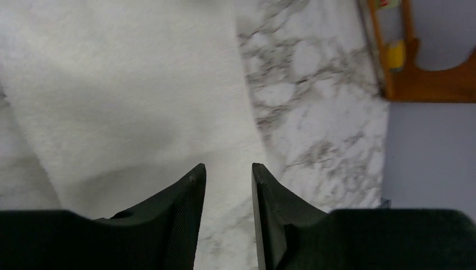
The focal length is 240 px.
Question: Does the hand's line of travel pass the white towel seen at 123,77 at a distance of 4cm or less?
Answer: No

